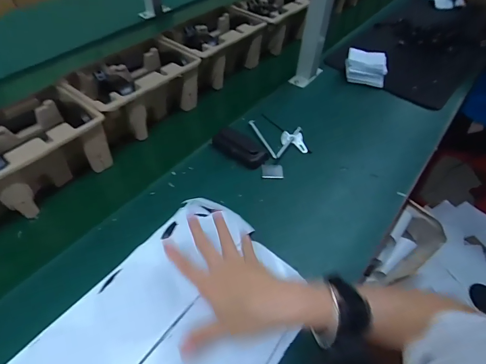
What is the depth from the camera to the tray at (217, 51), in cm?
73.0
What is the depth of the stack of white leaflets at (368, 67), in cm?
75.0
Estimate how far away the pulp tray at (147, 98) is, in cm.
61.0
